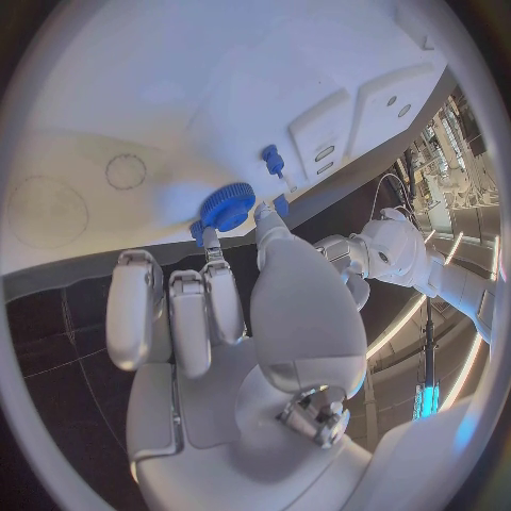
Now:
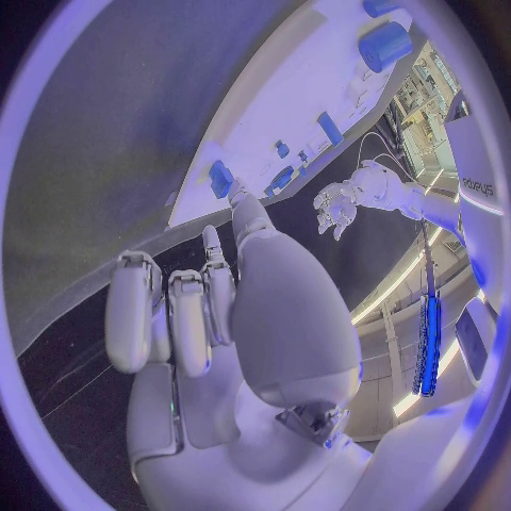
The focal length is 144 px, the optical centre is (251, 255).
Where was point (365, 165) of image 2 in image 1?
[388, 216]
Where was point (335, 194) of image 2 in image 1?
[340, 257]
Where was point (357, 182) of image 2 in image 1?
[378, 242]
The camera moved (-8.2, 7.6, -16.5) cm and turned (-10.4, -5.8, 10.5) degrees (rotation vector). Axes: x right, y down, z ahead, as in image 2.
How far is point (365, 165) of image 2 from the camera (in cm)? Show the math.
Match in image 1: (388, 216)
Lens distortion: too large to triangulate
Depth ≈ 30.1 cm
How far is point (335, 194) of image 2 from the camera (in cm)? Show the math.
Match in image 1: (340, 257)
Lens distortion: too large to triangulate
Depth ≈ 34.0 cm
